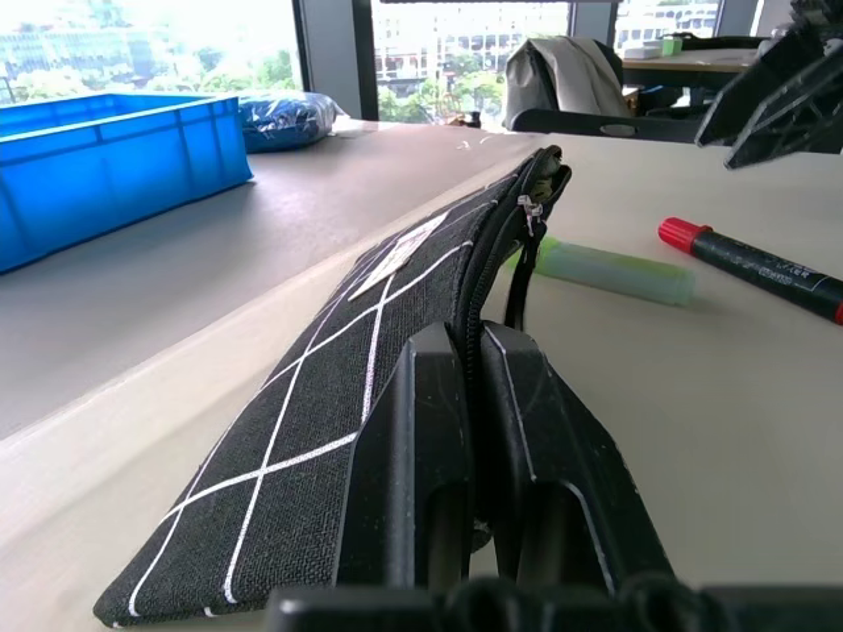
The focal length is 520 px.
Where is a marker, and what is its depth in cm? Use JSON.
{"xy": [804, 286], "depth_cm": 25.9}
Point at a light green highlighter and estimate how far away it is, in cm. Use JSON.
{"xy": [636, 277], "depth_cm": 27.5}
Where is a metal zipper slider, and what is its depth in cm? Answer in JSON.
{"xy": [534, 210], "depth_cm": 13.8}
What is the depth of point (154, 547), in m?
0.141
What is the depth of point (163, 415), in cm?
20.5
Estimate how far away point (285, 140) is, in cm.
63.3
